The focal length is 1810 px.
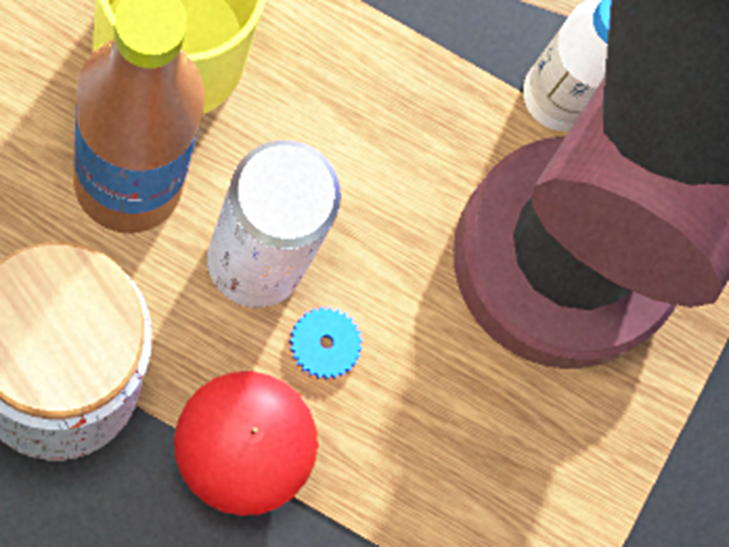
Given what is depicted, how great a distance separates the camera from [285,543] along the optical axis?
94.5cm

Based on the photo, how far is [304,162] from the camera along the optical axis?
0.853 meters

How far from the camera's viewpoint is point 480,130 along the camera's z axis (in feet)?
3.334

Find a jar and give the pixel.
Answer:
[55,348]

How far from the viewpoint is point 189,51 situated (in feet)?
3.264

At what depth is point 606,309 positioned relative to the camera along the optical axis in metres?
0.966
